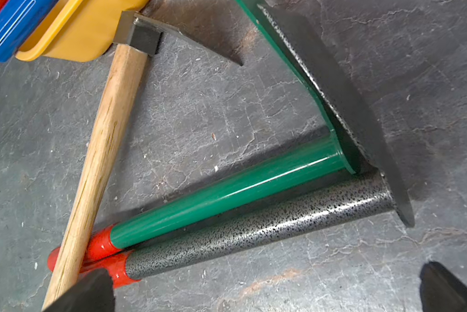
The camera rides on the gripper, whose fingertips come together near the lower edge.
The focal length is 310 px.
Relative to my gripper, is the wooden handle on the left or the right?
left
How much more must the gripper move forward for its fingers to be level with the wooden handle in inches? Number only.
8.2
